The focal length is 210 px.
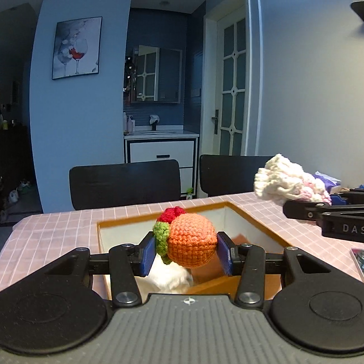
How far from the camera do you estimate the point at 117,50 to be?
1526mm

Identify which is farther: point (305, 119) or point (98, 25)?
point (98, 25)

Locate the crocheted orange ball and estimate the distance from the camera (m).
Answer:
(192, 239), 0.125 m

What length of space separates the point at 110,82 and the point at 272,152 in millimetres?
1428

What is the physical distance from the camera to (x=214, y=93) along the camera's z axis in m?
1.94

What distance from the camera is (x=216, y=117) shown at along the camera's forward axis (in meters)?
1.98

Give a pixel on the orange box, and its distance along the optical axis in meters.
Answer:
[252, 221], 0.390 meters

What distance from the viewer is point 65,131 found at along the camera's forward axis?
5.284ft

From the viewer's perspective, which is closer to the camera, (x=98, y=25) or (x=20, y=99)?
(x=98, y=25)

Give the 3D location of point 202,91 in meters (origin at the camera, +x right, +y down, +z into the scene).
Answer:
(0.196, -0.895, 1.923)

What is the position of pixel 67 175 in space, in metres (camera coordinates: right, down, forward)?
(-1.060, -0.062, 1.744)

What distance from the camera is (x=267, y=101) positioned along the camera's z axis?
1.16 meters

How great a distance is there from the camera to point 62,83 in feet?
4.79

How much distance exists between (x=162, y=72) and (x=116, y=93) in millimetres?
834

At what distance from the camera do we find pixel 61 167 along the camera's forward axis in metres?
1.70

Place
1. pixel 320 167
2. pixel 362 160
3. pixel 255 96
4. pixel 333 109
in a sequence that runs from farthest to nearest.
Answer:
pixel 255 96
pixel 320 167
pixel 333 109
pixel 362 160

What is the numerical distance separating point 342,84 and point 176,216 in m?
0.97

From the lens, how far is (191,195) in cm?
233.8

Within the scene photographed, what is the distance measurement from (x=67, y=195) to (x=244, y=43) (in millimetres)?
2065
